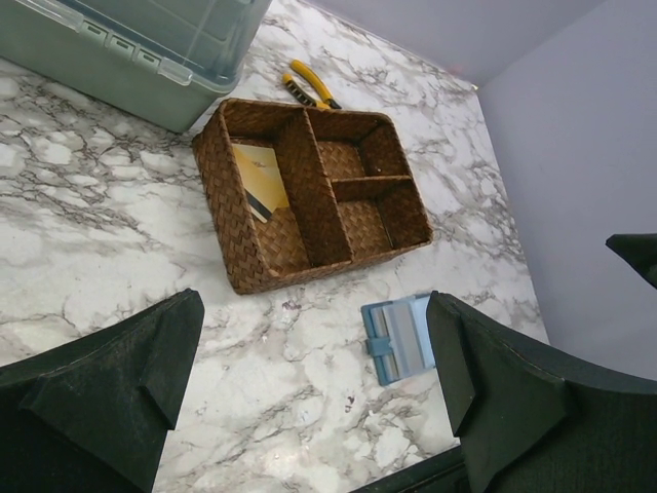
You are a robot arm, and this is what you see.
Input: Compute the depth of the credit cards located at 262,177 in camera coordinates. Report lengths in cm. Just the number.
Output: 48.6
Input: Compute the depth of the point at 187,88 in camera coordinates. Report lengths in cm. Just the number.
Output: 35.8
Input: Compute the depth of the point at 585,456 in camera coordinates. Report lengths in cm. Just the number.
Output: 6.1
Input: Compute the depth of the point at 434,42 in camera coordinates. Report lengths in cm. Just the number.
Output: 81.0
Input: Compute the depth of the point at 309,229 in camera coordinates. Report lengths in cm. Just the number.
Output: 48.5
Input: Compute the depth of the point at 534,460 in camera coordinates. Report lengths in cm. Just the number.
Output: 7.6
